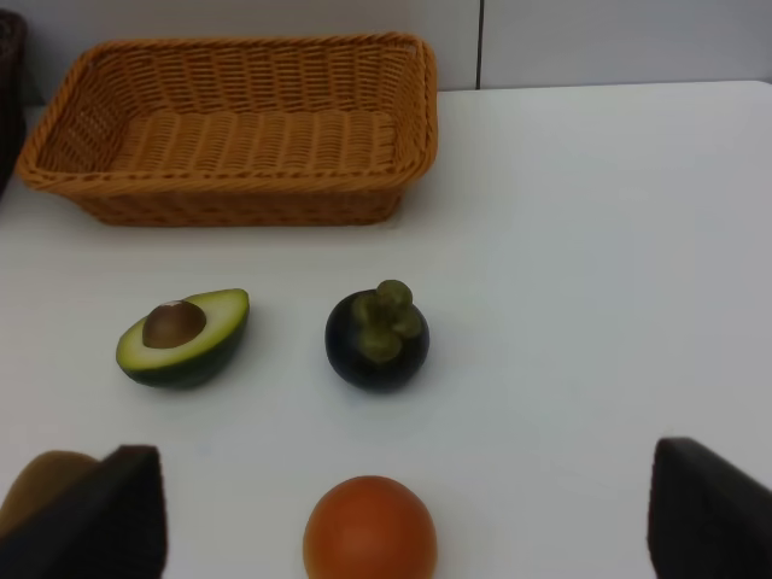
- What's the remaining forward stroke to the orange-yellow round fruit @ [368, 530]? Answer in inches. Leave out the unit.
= 6.6
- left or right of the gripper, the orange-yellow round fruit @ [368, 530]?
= left
